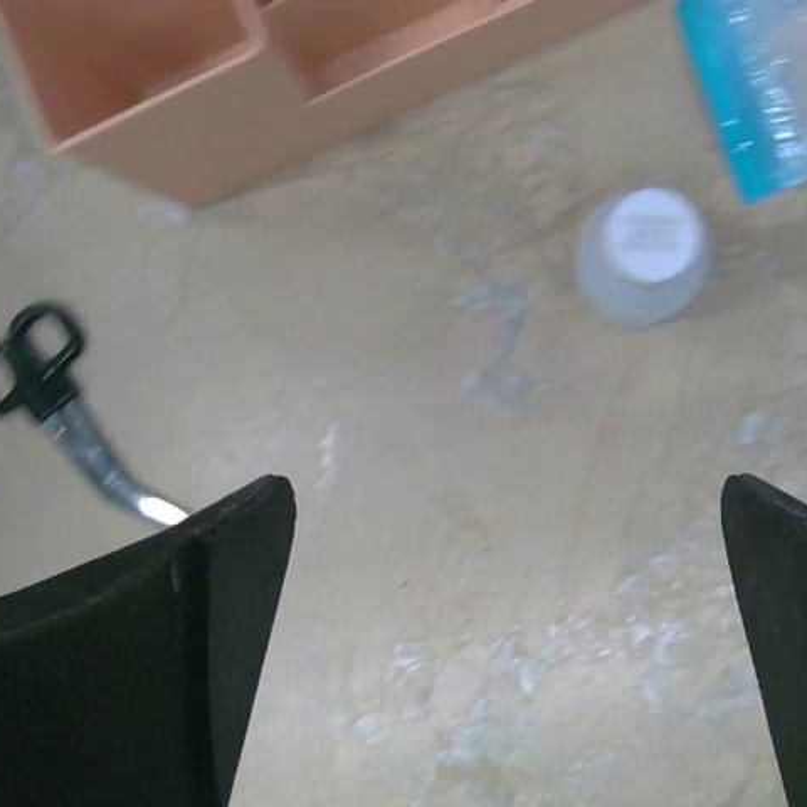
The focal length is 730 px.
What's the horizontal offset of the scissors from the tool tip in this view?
left 21.9 cm

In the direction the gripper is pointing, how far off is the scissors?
13.8 cm

